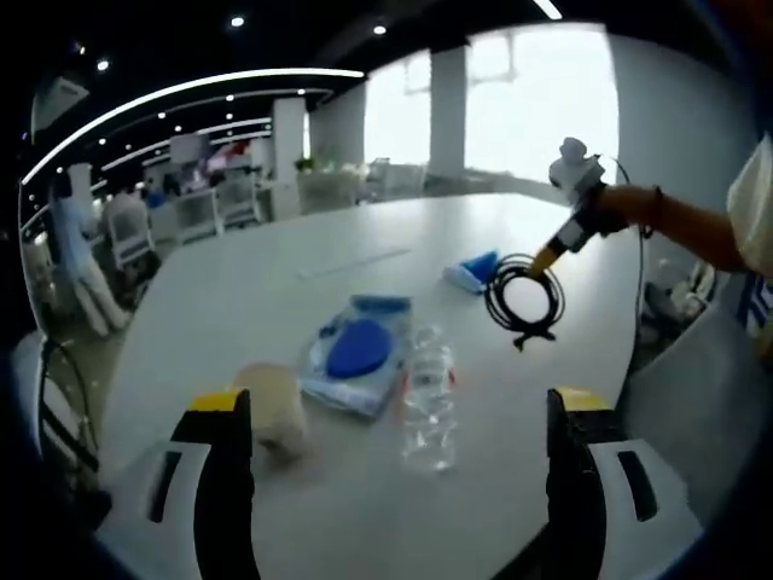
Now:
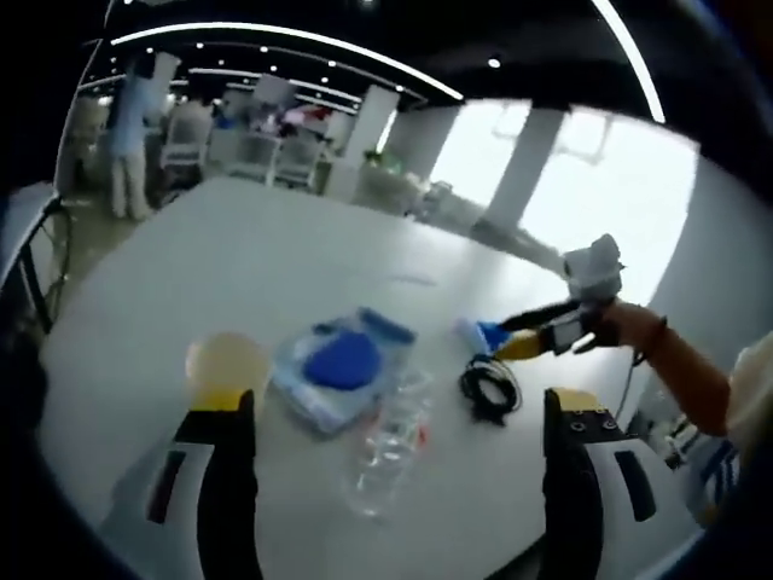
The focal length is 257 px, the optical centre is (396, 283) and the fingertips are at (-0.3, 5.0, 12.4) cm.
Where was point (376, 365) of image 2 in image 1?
[386, 339]
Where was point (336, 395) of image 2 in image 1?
[364, 380]
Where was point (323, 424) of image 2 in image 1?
[364, 409]
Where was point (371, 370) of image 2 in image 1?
[384, 345]
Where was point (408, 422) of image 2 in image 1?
[437, 370]
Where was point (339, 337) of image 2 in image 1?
[345, 331]
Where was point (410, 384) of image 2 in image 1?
[423, 341]
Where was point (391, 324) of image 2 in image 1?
[385, 299]
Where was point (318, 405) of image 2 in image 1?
[352, 395]
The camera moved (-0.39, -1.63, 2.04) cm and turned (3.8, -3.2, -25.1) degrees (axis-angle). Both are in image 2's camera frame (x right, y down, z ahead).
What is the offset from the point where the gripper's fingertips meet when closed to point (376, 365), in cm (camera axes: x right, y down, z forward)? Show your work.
Match in image 1: (386, 339)
Lens distortion: too large to triangulate
Depth: about 31.7 cm
Right of the camera: about -2.6 cm
Down from the camera: about 10.5 cm
From the fingertips = (right, down, depth) - fingertips = (-2.6, 10.5, 31.7) - (-0.3, 5.0, 12.4) = (-2.3, 5.5, 19.3) cm
Between the fingers? no
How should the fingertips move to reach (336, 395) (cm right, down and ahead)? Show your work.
Match in image 1: (364, 380)
Lens distortion: too large to triangulate
Depth: about 25.7 cm
Right of the camera: about -6.6 cm
Down from the camera: about 12.2 cm
From the fingertips = (right, down, depth) - fingertips = (-6.6, 12.2, 25.7) - (-0.3, 5.0, 12.4) = (-6.3, 7.2, 13.3) cm
Between the fingers? no
